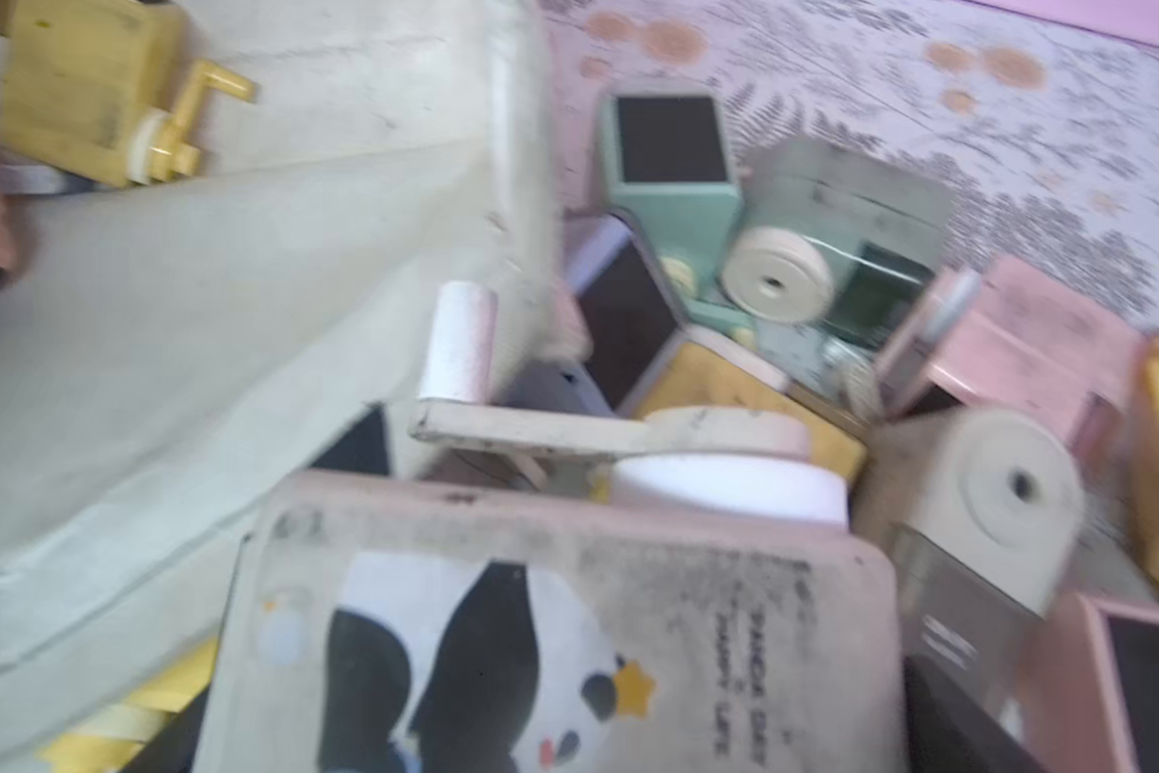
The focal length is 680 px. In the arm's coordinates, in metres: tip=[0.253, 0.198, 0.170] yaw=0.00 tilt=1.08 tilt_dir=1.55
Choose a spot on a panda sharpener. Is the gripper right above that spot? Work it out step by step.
Panda sharpener: at (553, 704)
Going straight down, the gripper lands at: (572, 711)
Offset right in the image ~ -0.004 m
Offset up in the image ~ -0.004 m
Image right, in the arm's axes = (cos(yaw), sin(yaw)) = (cos(0.00), sin(0.00)) = (1.000, 0.000)
Image up, in the arm's axes = (-sin(yaw), cos(yaw)) = (0.000, 1.000)
Move = offset right * image right + offset up * image up = -0.004 * (1.000, 0.000) + (-0.004) * (0.000, 1.000) = (-0.004, -0.004) m
New position = tip + move = (0.253, 0.198) + (-0.004, -0.004) = (0.249, 0.194) m
Distance to move = sqrt((-0.004)**2 + (-0.004)**2) = 0.006 m
Lined up (within 0.02 m)? 0.006 < 0.02, so yes
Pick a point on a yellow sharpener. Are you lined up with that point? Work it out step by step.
Yellow sharpener: at (86, 65)
Going straight down, the gripper lands at: (572, 711)
Offset right in the image ~ -0.210 m
Offset up in the image ~ 0.242 m
Image right, in the arm's axes = (cos(yaw), sin(yaw)) = (cos(0.00), sin(0.00)) = (1.000, 0.000)
Image up, in the arm's axes = (-sin(yaw), cos(yaw)) = (0.000, 1.000)
Move = offset right * image right + offset up * image up = -0.210 * (1.000, 0.000) + 0.242 * (0.000, 1.000) = (-0.210, 0.242) m
New position = tip + move = (0.253, 0.198) + (-0.210, 0.242) = (0.043, 0.440) m
Distance to move = sqrt((-0.210)**2 + 0.242**2) = 0.320 m
Lined up (within 0.02 m)? 0.320 >= 0.02, so no
